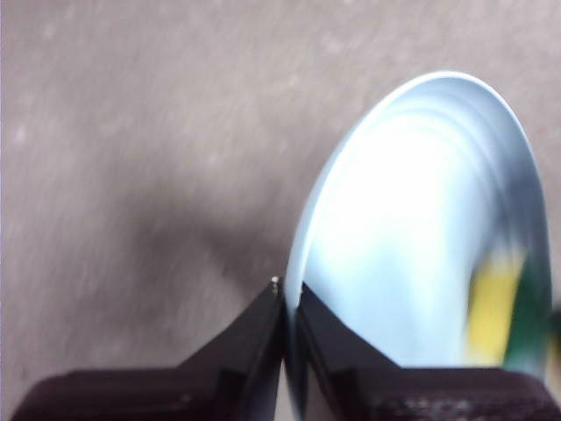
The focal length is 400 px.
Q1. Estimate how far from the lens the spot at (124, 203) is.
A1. 0.32 metres.

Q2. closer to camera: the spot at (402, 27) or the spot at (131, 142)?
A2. The spot at (131, 142).

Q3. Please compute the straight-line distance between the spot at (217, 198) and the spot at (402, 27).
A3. 0.33 metres.

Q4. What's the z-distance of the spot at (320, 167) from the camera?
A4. 0.37 metres.

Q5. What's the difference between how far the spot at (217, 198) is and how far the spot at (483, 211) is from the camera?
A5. 0.14 metres.

